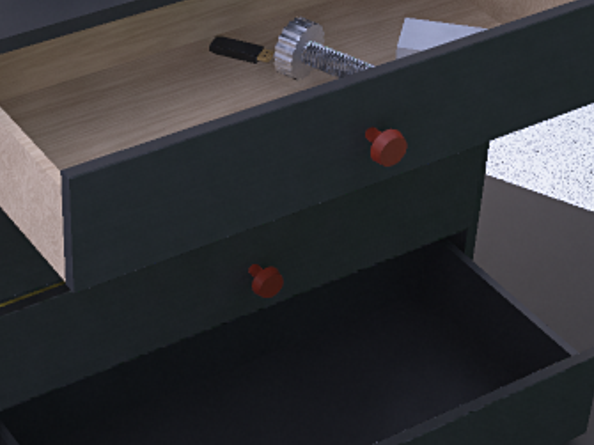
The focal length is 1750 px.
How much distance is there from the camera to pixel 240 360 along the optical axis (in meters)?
1.640

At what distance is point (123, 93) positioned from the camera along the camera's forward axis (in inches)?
54.65

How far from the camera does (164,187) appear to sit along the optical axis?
118.6 cm

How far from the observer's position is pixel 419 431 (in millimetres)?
1447

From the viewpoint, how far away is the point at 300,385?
1625mm

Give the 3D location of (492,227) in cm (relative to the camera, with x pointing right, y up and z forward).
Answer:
(20.5, -0.6, 185.8)

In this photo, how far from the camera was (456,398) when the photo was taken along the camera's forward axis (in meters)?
1.623

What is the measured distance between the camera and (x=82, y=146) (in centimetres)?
132.7

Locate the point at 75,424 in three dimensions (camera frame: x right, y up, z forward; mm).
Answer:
(-198, -180, 1556)

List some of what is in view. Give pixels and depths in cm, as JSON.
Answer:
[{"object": "bolt", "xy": [311, 52], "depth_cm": 139.3}]

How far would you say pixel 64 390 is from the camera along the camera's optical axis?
1.524 metres
